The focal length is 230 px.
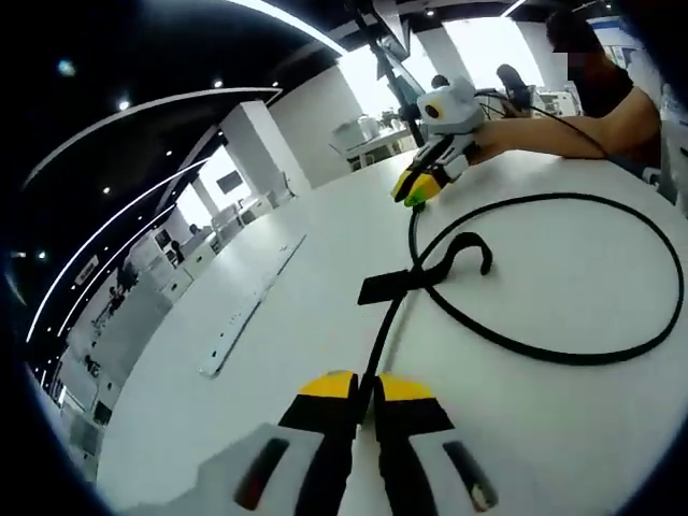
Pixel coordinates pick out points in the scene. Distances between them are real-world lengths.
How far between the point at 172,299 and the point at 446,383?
7.372ft

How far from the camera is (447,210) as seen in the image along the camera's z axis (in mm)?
259

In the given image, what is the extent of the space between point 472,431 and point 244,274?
1.499 feet

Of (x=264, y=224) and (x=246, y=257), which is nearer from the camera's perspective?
(x=246, y=257)

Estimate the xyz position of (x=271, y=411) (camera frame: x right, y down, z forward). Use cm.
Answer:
(-7.0, 11.4, 13.9)

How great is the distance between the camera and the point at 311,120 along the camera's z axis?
4302mm

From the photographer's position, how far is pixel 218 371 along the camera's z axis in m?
0.205

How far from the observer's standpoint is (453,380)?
10.9 cm

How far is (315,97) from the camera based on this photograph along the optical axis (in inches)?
153.92

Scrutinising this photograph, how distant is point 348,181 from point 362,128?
1686 millimetres

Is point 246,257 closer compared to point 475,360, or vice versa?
point 475,360

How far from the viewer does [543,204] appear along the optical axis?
180 mm

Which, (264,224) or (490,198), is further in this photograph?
(264,224)

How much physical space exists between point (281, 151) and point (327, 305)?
14.637ft

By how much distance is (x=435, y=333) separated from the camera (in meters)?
0.140

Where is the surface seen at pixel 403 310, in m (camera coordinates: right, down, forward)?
(0.032, 0.035, 0.170)

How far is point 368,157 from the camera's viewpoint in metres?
2.065

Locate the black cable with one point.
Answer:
(561, 356)
